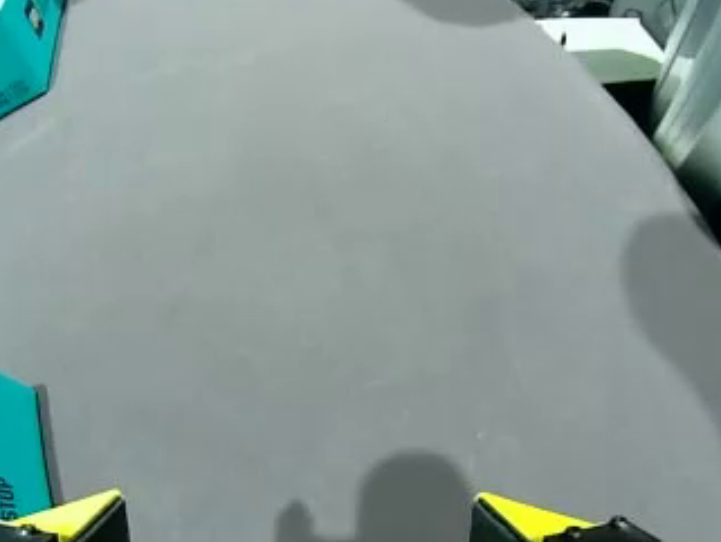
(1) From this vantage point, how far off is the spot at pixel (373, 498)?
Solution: 0.274 meters.
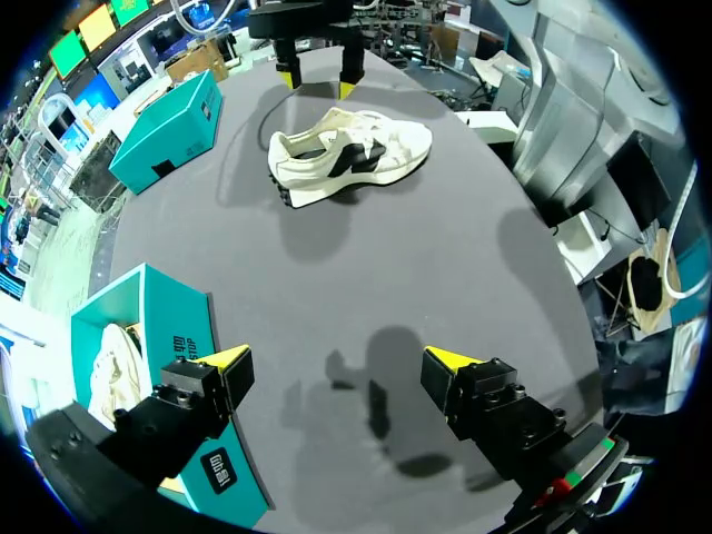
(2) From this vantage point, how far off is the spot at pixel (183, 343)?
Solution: 0.232 meters.
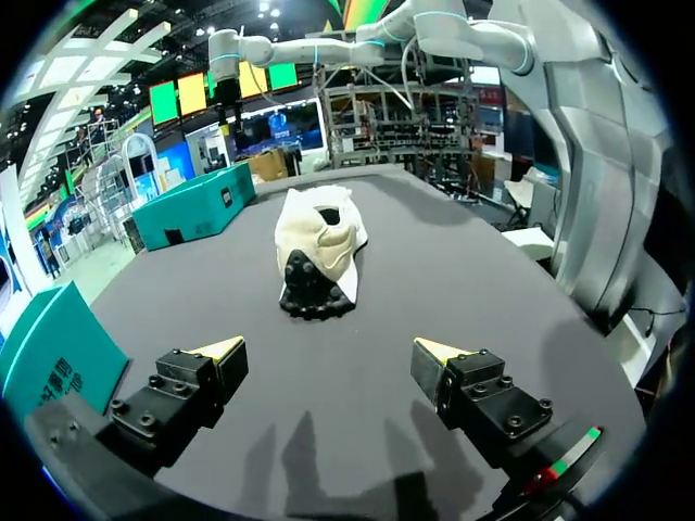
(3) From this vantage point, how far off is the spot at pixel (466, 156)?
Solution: 2.382 meters.
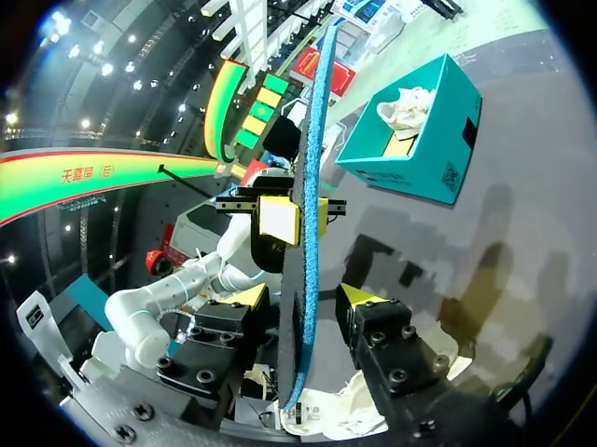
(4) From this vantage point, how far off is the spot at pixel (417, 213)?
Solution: 0.373 meters.
